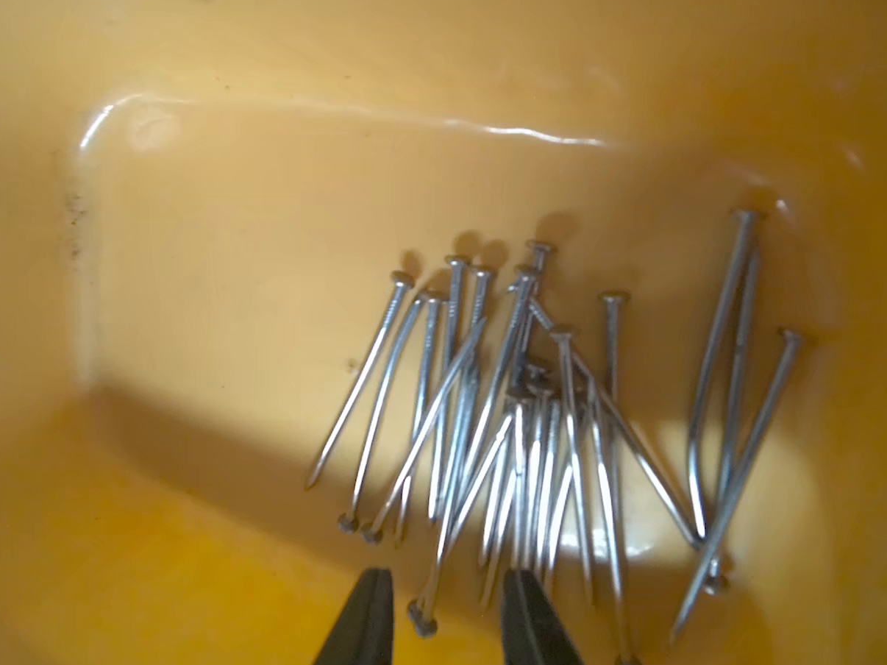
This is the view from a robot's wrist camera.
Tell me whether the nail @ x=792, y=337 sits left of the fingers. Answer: No.
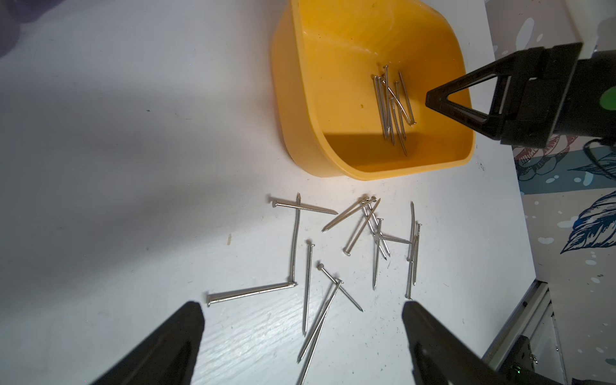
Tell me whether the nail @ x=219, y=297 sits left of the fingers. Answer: Yes.
